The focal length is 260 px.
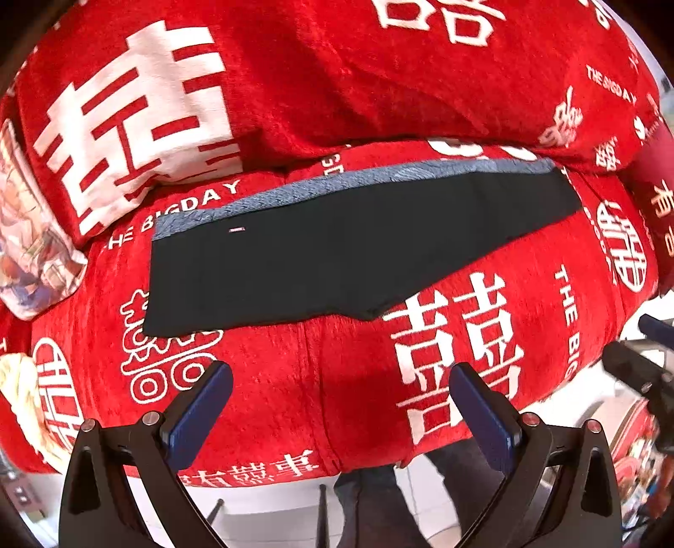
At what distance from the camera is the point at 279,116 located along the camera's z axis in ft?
1.057

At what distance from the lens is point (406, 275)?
0.335 meters

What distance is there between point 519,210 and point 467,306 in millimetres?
223

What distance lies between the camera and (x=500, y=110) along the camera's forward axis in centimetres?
33.4

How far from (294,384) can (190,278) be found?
0.656 feet

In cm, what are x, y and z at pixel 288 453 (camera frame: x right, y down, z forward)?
(-6.9, 23.1, 30.1)

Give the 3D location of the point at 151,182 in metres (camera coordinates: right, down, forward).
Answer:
(-0.318, -0.176, 0.331)

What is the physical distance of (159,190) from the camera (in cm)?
37.4

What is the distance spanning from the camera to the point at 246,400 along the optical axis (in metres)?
0.303

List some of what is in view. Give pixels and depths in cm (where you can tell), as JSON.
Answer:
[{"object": "printed cushion", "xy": [30, 249]}, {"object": "blue-grey patterned strip", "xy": [379, 179], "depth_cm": 36.8}, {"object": "sofa", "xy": [379, 76], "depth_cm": 28.1}]

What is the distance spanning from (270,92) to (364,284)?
0.996 feet

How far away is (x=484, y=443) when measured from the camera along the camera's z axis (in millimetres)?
73

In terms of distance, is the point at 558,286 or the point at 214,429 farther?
the point at 558,286

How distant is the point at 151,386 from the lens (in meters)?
0.285

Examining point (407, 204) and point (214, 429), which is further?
point (407, 204)

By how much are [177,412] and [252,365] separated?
260mm

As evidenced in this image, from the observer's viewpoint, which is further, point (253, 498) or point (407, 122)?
point (253, 498)

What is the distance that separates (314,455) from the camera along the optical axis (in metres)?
0.309
